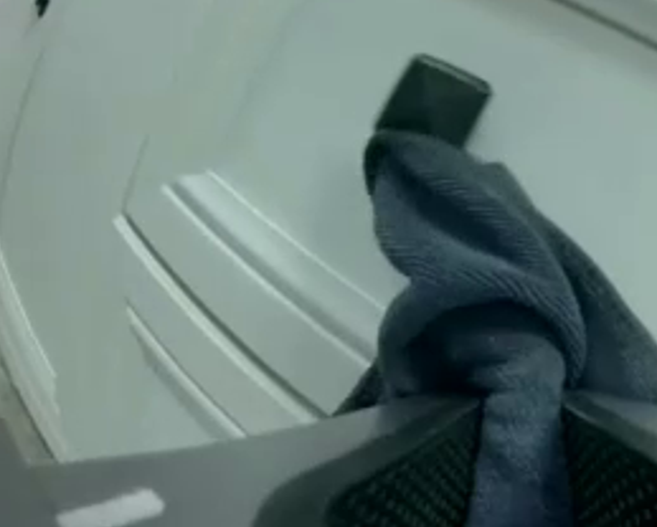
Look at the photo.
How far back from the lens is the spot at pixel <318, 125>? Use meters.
~0.140 meters.
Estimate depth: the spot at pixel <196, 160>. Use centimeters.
~17.9 centimeters.
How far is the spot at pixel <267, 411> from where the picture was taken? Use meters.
~0.163 meters.
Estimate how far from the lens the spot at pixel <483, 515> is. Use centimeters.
~9.4 centimeters.
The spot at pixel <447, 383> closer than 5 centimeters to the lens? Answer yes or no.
No.
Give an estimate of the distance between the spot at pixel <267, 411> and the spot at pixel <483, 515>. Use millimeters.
~94 millimeters.
